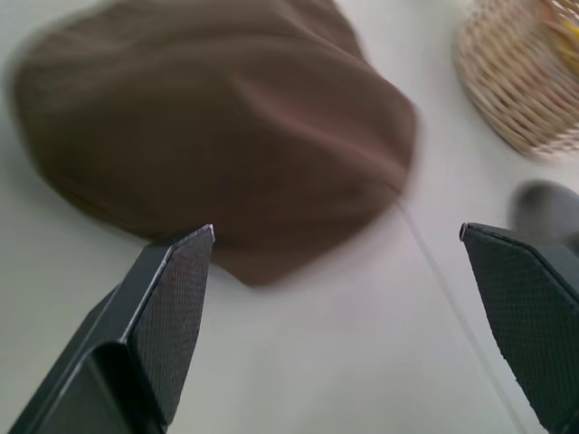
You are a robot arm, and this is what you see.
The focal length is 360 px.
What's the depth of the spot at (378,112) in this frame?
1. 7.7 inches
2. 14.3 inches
1

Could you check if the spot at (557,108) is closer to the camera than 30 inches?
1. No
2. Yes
2

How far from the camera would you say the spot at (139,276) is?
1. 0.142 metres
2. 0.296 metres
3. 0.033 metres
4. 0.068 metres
4

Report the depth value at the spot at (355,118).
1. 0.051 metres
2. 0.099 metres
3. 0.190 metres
3

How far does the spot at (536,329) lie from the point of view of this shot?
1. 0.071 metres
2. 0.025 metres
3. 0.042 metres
1

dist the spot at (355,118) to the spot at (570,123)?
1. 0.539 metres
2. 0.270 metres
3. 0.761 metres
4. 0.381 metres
2

